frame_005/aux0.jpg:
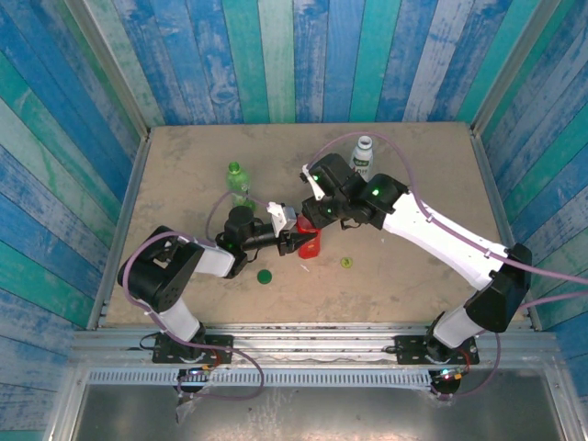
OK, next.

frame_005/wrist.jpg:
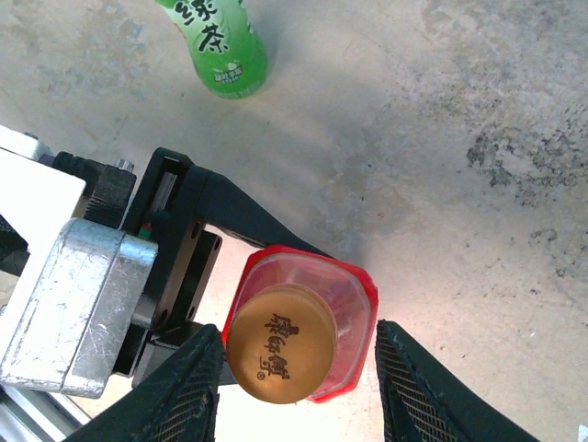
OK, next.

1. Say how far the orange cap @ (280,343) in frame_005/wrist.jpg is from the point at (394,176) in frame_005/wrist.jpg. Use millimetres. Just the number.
257
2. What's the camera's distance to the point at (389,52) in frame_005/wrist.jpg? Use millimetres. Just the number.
342
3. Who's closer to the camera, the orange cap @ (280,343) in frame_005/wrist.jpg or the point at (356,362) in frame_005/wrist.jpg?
orange cap @ (280,343) in frame_005/wrist.jpg
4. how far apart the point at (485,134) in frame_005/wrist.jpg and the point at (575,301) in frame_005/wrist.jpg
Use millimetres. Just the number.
155
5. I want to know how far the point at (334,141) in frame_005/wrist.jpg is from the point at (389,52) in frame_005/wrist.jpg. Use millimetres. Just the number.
103
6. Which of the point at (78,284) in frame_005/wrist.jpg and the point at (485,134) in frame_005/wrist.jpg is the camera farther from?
point at (485,134) in frame_005/wrist.jpg
